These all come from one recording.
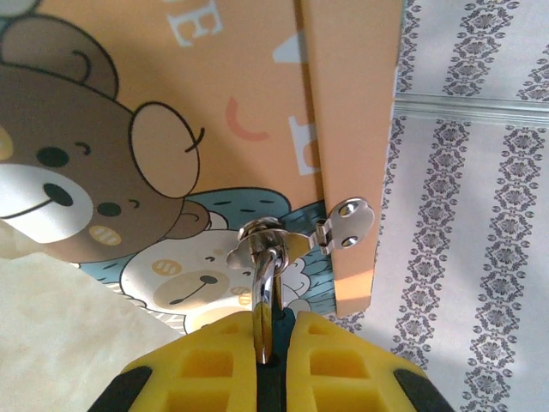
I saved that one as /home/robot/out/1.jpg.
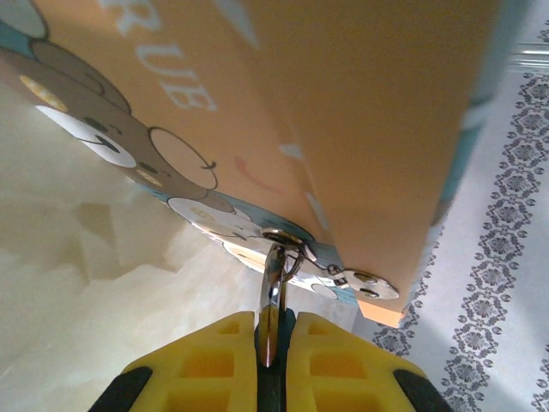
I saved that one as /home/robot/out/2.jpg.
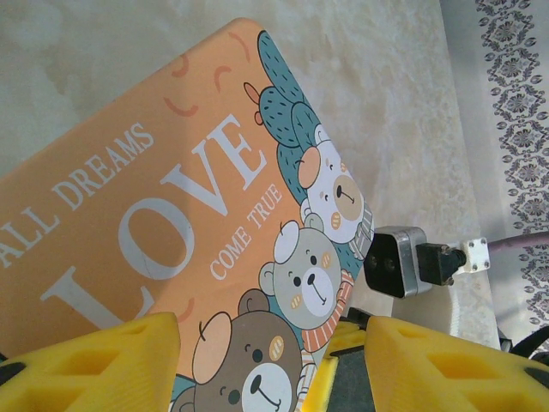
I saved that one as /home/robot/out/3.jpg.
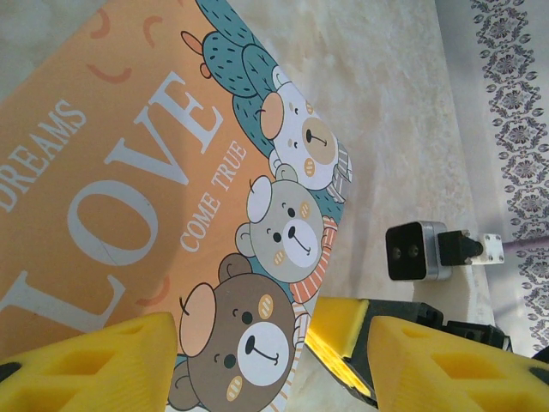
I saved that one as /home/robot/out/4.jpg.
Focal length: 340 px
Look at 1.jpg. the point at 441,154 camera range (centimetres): 72.8
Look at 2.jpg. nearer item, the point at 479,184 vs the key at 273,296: key at 273,296
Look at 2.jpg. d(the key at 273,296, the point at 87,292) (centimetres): 4.8
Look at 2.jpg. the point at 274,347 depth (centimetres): 7.4
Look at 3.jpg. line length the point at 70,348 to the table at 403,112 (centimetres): 41.9
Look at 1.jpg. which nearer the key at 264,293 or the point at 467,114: key at 264,293
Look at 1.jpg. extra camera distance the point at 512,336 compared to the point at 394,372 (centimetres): 54.4
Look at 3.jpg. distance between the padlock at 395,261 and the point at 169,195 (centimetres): 15.0
